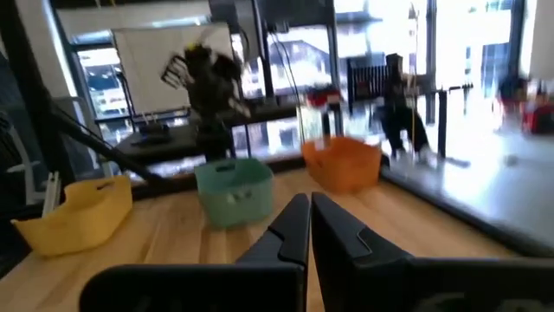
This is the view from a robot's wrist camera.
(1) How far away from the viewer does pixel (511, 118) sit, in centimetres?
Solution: It's 416.1 centimetres away.
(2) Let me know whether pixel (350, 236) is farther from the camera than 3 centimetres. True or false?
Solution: true
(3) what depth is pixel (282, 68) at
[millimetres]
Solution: It's about 3705 millimetres away.
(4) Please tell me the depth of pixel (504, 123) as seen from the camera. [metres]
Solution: Roughly 4.075 metres from the viewpoint.
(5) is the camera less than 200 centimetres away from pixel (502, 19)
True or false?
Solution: false
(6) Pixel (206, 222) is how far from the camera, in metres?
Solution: 0.554 metres from the camera.
